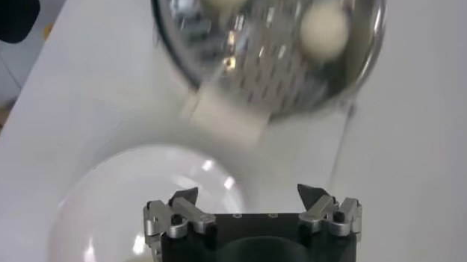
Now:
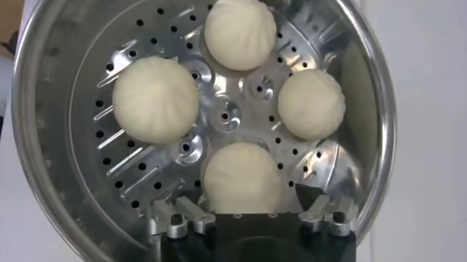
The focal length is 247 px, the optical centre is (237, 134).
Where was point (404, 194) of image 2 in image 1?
[364, 159]
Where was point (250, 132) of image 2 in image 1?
[277, 32]
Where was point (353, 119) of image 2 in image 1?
[351, 49]
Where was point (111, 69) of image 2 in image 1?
out of view
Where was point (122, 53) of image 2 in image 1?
out of view
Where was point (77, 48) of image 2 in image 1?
out of view
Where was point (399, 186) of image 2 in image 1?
[362, 151]
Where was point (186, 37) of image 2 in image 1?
out of view
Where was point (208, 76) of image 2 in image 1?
out of view
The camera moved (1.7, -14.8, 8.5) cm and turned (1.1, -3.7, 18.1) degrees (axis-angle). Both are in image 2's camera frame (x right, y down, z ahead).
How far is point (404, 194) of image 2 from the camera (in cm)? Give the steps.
Same point in image 1: (364, 159)
Lens distortion: small
With the camera's turn undone = (364, 159) rotated by (-1.1, 3.7, -18.1) degrees = (387, 120)
Shift in y = 120 - 194 = -74 px
Pixels from centre = 120 - 134 = -14 px
Depth = (focal length * move down - pixels from centre * move ahead) / shift = (247 * (-14.8) - (-14) * 8.5) / (-74) = (-3655.6 - (-119)) / (-74) = -3536.6 / (-74) = 47.8 cm
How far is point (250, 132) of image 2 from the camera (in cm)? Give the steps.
Same point in image 1: (277, 32)
Lens distortion: small
With the camera's turn undone = (277, 32) rotated by (-1.1, 3.7, -18.1) degrees = (260, 27)
Shift in y = 27 - 132 = -105 px
Pixels from centre = 27 - 134 = -107 px
Depth = (focal length * move down - pixels from centre * move ahead) / shift = (247 * (-14.8) - (-107) * 8.5) / (-105) = (-3655.6 - (-909.5)) / (-105) = -2746.1 / (-105) = 26.2 cm
